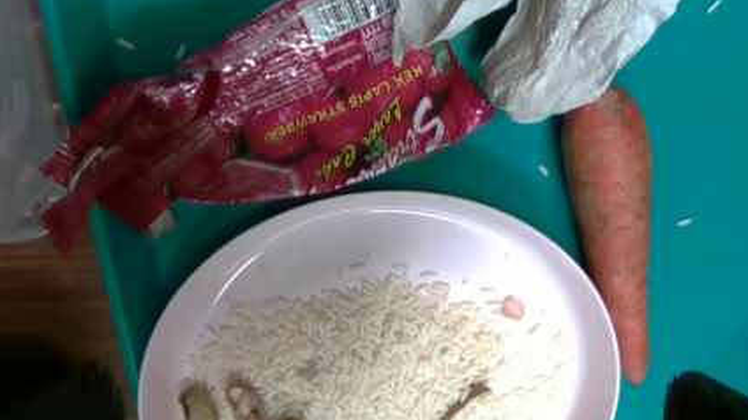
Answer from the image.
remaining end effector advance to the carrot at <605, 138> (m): 0.11
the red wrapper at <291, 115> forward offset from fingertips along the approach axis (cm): 10
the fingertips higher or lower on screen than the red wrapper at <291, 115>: lower
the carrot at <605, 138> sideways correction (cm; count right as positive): +7
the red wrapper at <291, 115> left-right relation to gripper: left
